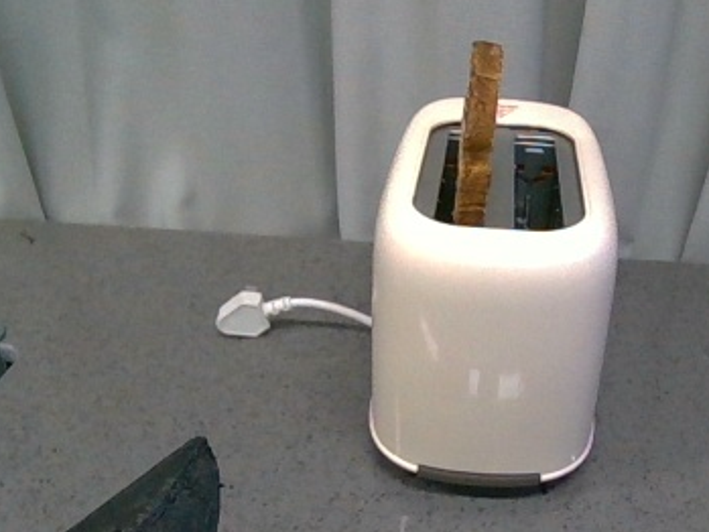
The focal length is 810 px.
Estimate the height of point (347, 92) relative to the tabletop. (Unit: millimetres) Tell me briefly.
Its height is 138 millimetres.

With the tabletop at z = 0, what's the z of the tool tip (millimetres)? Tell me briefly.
The drop is 275 millimetres.

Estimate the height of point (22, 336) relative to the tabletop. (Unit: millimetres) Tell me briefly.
It's 0 millimetres up.

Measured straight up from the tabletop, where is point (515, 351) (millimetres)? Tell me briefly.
It's 107 millimetres up.

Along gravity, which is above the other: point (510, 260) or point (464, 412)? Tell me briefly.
It's point (510, 260).

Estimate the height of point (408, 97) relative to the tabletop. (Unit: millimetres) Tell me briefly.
Its height is 137 millimetres.

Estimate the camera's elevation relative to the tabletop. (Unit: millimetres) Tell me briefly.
It's 348 millimetres up.

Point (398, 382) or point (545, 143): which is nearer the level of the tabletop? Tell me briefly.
It's point (398, 382).

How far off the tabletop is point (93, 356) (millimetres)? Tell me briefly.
Its height is 0 millimetres.

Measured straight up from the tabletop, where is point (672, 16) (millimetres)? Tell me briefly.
It's 213 millimetres up.

